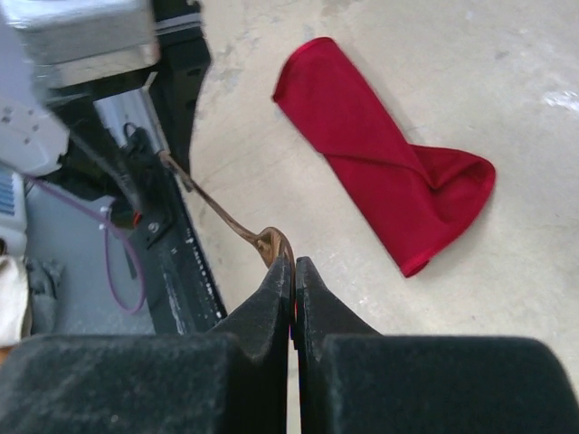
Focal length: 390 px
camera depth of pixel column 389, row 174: 33.1 cm.
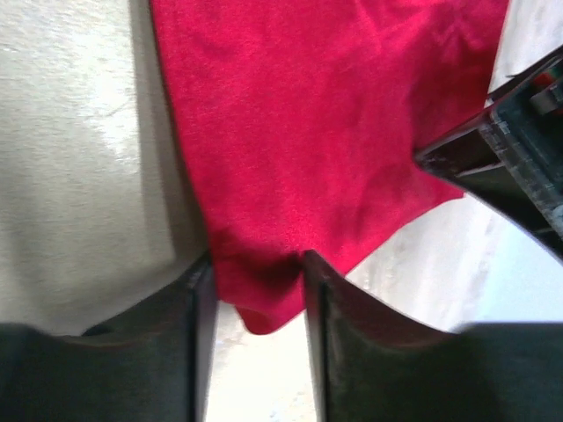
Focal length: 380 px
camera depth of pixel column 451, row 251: 37.8 cm.
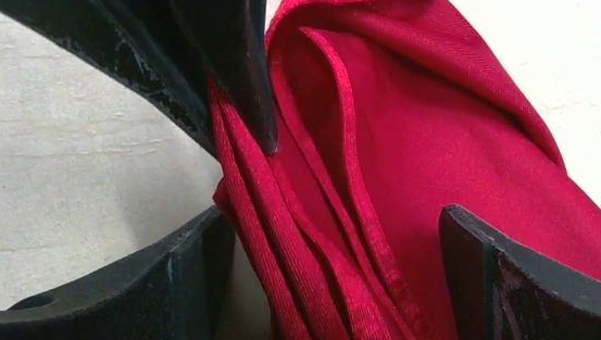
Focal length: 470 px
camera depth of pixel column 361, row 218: 13.7 cm.
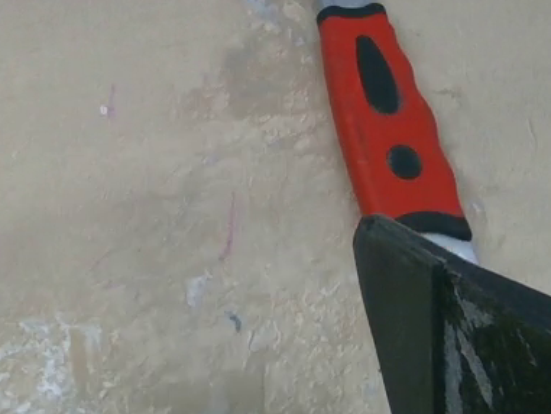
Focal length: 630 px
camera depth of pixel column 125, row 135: 24.0 cm.
